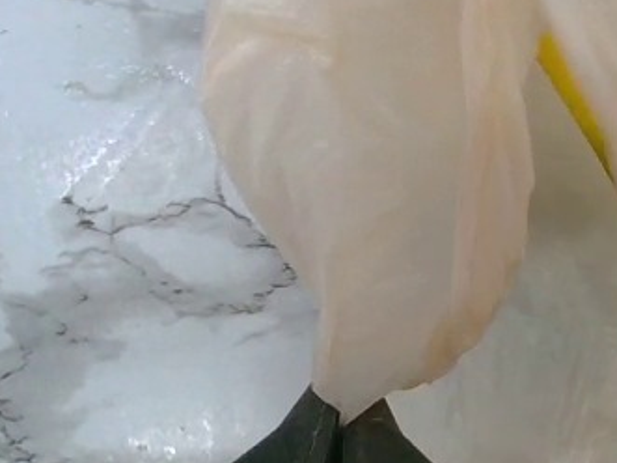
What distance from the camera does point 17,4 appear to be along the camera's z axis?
0.26 metres

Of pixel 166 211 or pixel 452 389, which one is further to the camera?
pixel 166 211

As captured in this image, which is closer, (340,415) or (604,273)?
(340,415)

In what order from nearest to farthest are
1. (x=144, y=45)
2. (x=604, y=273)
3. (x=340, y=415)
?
(x=340, y=415) → (x=604, y=273) → (x=144, y=45)

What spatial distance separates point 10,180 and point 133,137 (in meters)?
0.04

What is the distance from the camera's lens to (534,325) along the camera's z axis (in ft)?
0.78

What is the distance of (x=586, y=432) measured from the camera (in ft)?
0.78

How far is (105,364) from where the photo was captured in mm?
269

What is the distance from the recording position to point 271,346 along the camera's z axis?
0.875 ft

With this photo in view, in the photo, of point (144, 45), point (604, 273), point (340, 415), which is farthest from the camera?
point (144, 45)

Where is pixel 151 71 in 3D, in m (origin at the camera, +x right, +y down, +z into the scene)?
(-0.053, -0.054, 0.262)

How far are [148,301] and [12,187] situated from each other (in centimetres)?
6.1

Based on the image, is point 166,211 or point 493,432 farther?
point 166,211

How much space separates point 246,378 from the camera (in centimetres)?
26.8

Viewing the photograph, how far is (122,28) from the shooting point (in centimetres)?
26.2

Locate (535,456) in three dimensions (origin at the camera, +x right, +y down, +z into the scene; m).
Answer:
(0.078, 0.077, 0.240)

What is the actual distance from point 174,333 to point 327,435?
0.17 m

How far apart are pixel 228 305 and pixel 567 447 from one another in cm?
13.0

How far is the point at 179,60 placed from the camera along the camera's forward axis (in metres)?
0.26

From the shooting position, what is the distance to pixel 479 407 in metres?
0.24

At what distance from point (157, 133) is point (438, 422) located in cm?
14.0

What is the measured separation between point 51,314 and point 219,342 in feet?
0.20

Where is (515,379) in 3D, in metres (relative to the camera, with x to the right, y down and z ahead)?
(0.070, 0.050, 0.239)
